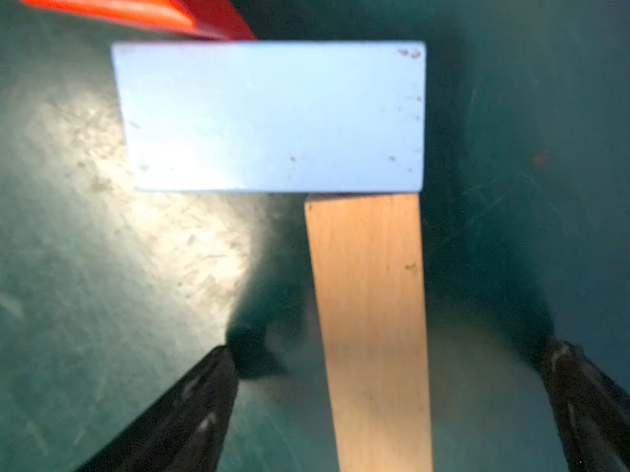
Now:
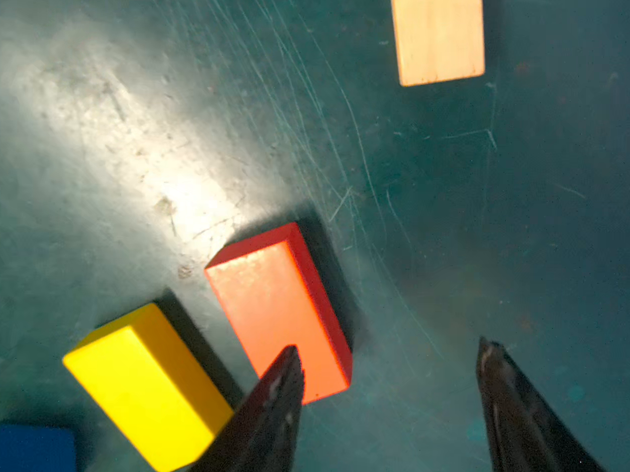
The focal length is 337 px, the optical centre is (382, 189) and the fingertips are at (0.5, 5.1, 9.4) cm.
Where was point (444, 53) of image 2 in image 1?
[388, 464]
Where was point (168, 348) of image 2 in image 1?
out of view
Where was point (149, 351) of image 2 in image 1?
out of view
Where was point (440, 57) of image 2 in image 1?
[383, 469]
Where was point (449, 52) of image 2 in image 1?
[394, 463]
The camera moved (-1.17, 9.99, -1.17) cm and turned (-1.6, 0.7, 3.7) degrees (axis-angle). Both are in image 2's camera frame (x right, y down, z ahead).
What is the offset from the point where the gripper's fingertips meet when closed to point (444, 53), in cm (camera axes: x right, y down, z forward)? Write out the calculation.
In image 1: (388, 464)
Lens distortion: small
With the camera's turn undone = (388, 464) rotated by (1.6, -0.7, -3.7) degrees = (401, 448)
Disparity in y = 448 - 53 = 395 px
Pixels from centre = 448 - 189 = 259 px
Depth = (focal length * move down - pixels from centre * move ahead) / disparity = (337 * 9.99 - 259 * (-1.17)) / 395 = (3366.63 - (-303.03)) / 395 = 3669.66 / 395 = 9.3 cm
Right of the camera ~ 1.7 cm
Down from the camera ~ -3.5 cm
Offset = (right, down, depth) - fingertips = (1.7, -3.5, 9.3) - (0.5, 5.1, 9.4) = (1.2, -8.6, -0.1) cm
Between the fingers? no
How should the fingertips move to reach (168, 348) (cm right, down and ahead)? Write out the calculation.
In image 1: out of view, so can't triangulate
Depth by eye ~ 12.8 cm
Right of the camera ~ -8.2 cm
Down from the camera ~ 5.7 cm
Offset = (right, down, depth) - fingertips = (-8.2, 5.7, 12.8) - (0.5, 5.1, 9.4) = (-8.7, 0.6, 3.4) cm
Between the fingers? no
